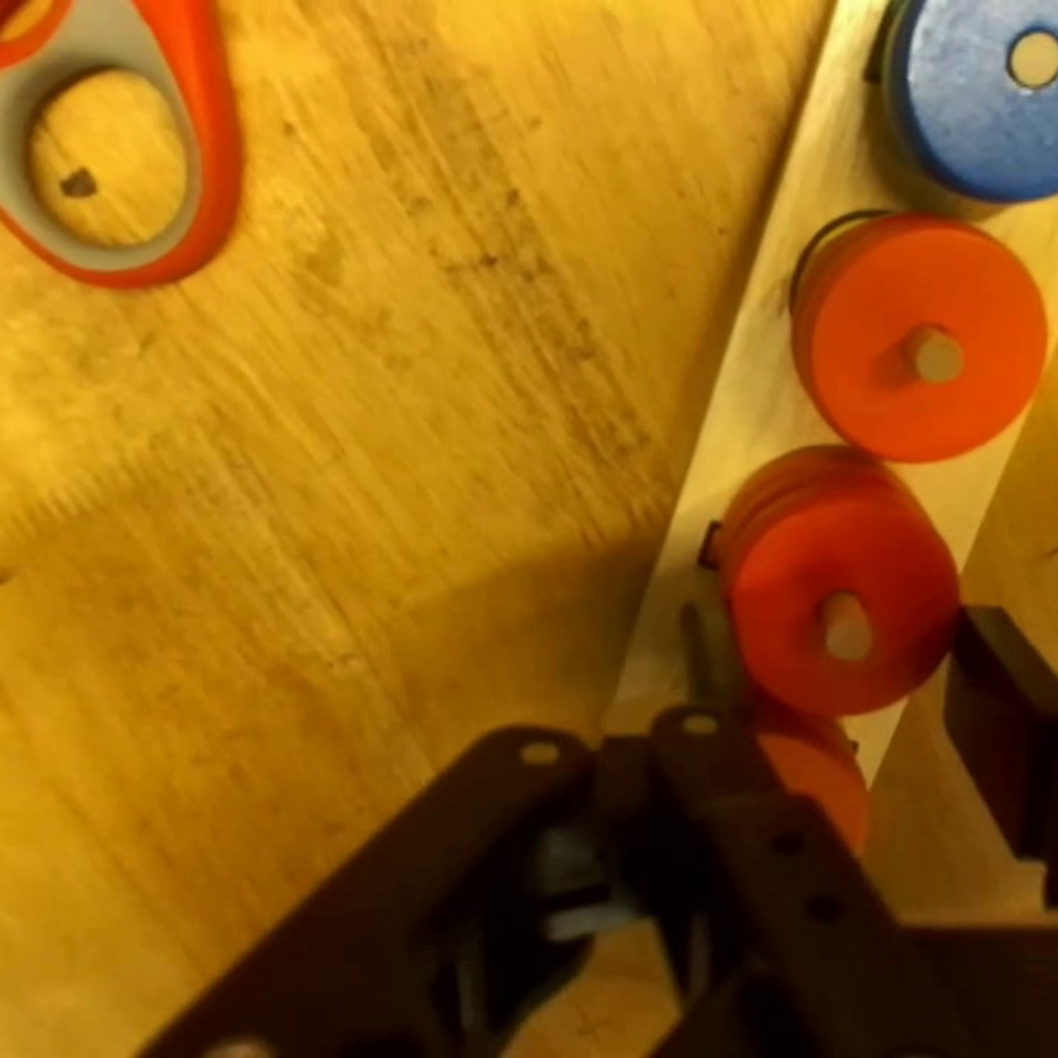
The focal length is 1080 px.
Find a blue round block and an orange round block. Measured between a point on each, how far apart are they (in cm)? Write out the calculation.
Blue round block: at (1005, 141), depth ≈ 14.8 cm
Orange round block: at (920, 318), depth ≈ 15.7 cm
Difference across the image ≈ 2.4 cm
Depth difference = 15.7 − 14.8 = 0.9 cm
Total distance = √(difference across the image² + depth difference²) = √(2.4² + 0.9²) = 2.6 cm
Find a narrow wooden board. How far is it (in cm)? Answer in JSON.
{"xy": [842, 174], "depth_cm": 17.2}
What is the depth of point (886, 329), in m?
0.158
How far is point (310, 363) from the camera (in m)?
0.194
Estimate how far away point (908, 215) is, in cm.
16.1
